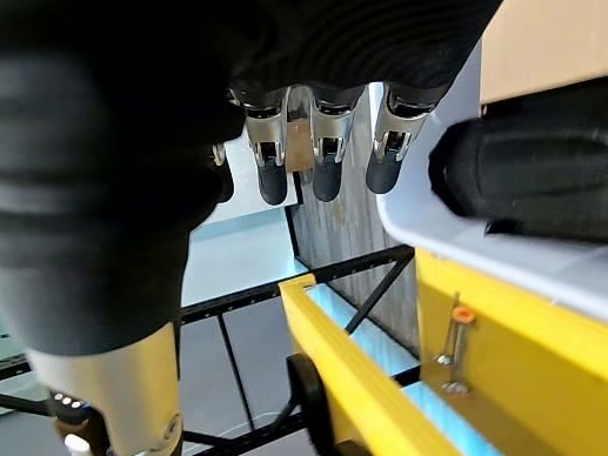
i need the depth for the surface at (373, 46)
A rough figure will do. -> It's 7 centimeters away.
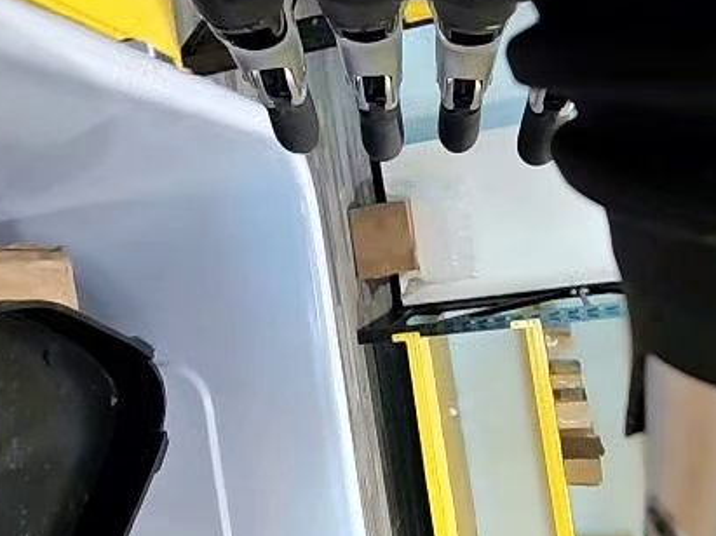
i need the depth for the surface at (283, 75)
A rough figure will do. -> It's 15 centimeters away.
